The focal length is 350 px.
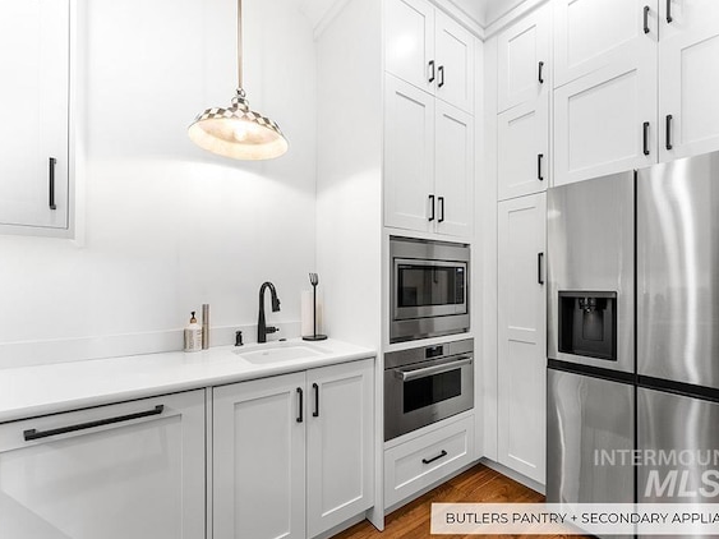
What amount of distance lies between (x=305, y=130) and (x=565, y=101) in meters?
1.58

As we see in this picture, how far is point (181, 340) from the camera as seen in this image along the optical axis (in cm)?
193

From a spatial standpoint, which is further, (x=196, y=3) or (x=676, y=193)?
(x=196, y=3)

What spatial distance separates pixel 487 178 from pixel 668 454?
1742 millimetres

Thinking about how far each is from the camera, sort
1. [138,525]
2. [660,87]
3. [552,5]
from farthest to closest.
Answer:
[552,5] > [660,87] > [138,525]

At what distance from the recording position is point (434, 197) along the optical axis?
6.98 ft

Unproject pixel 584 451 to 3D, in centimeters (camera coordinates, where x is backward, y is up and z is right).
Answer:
(-169, -90, 111)

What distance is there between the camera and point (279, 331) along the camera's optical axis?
224cm

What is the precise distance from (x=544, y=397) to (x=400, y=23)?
2.26 metres

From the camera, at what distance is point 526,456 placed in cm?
210

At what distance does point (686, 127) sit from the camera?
1.49m

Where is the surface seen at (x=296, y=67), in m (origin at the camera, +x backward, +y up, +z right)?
(-2.37, 1.34, -0.41)

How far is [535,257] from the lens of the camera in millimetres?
2056

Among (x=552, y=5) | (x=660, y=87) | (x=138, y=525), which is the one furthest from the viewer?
(x=552, y=5)

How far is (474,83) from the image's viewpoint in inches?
92.4

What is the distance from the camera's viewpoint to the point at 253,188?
2183 mm

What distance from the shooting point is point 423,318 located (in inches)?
81.5

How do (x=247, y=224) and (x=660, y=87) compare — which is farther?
(x=247, y=224)

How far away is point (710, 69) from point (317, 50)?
214 cm

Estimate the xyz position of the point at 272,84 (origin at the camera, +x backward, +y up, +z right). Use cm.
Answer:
(-226, 117, -54)

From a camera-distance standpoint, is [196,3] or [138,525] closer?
[138,525]

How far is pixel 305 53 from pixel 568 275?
2.17 meters

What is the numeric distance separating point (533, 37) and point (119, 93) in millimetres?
2322
